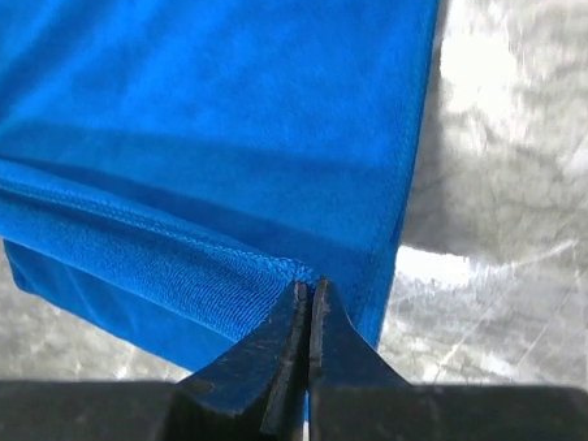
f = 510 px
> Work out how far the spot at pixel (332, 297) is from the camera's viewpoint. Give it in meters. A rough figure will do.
0.12 meters
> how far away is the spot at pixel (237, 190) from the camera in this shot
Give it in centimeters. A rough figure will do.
25 centimeters
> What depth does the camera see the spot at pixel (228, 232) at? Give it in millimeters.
246 millimeters
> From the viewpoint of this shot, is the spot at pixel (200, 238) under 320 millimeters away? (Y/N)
Y
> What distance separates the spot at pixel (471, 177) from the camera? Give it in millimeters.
195 millimeters
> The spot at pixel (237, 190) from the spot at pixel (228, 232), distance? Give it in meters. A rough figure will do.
0.02 meters
